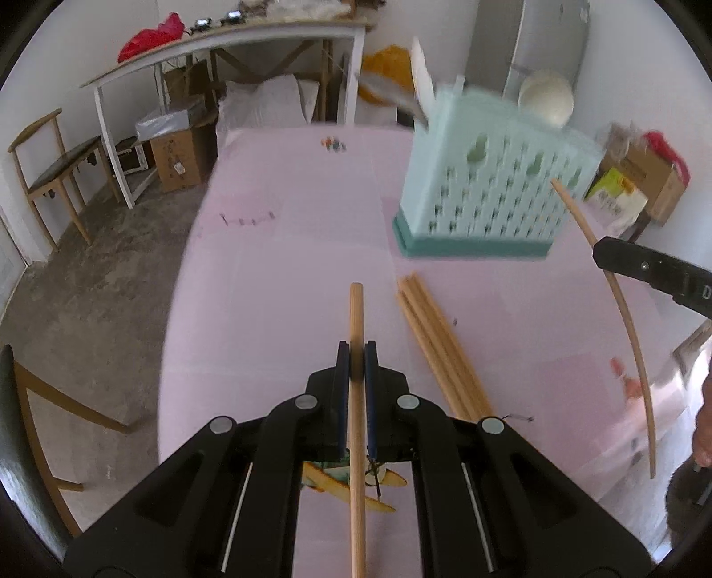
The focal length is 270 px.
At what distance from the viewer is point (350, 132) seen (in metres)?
0.427

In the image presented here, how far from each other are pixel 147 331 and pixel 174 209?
630 mm

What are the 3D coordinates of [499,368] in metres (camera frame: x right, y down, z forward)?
(0.103, 0.062, 0.174)

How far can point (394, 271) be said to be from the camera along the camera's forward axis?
223mm

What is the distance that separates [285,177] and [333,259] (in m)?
0.150

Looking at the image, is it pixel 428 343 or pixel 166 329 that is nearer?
pixel 428 343

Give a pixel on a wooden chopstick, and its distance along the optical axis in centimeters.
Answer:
[357,320], 13.4 centimeters

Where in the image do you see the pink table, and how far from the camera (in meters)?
[285,248], 0.227 meters

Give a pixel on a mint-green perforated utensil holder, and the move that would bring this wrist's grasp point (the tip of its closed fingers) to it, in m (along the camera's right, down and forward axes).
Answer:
[494,187], offset (0.107, -0.110, 0.055)

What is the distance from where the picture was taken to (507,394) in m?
0.161

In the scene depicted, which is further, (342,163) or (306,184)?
(342,163)

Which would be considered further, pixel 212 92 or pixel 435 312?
pixel 212 92

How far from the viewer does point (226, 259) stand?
0.700 ft

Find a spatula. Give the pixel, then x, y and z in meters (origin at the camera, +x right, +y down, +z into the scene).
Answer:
(423, 75), at (0.046, -0.145, 0.146)

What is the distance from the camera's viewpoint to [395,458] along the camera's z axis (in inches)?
2.58

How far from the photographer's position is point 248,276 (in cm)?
20.4

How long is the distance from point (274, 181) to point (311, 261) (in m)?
0.141

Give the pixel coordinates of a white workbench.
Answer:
(232,40)

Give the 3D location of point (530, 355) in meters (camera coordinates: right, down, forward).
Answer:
(0.138, 0.057, 0.183)

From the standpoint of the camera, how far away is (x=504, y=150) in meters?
0.159

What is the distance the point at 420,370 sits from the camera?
0.170 metres

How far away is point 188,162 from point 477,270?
132.1 centimetres
